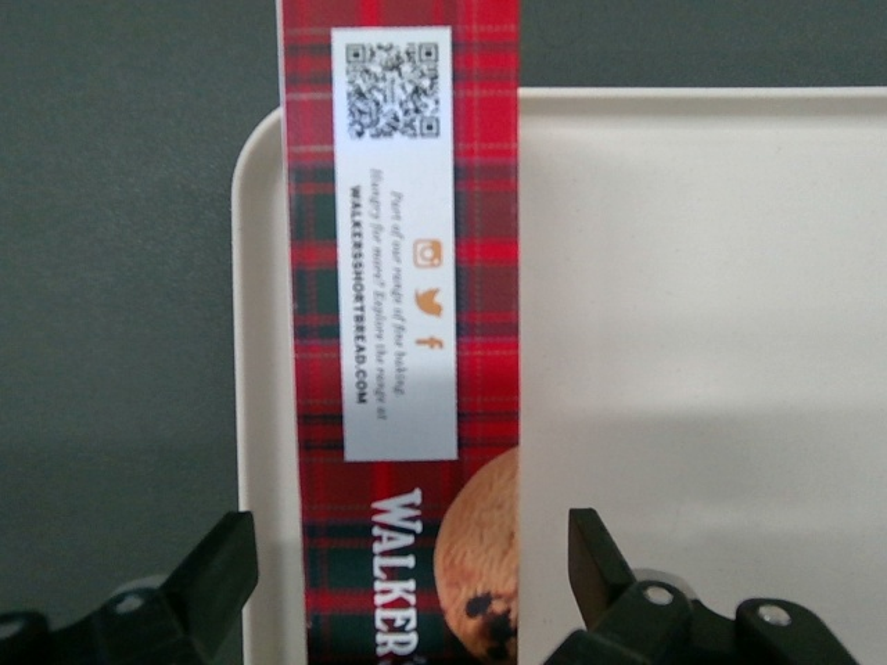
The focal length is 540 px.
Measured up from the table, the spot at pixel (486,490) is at 0.07 meters.
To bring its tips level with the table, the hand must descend 0.02 meters.
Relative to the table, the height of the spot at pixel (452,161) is 0.07 meters.
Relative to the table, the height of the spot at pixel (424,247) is 0.07 meters.
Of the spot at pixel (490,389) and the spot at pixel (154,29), the spot at pixel (490,389) is higher.
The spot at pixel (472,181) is 0.07 meters above the table.
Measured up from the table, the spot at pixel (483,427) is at 0.07 meters.
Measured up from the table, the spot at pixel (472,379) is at 0.07 meters.
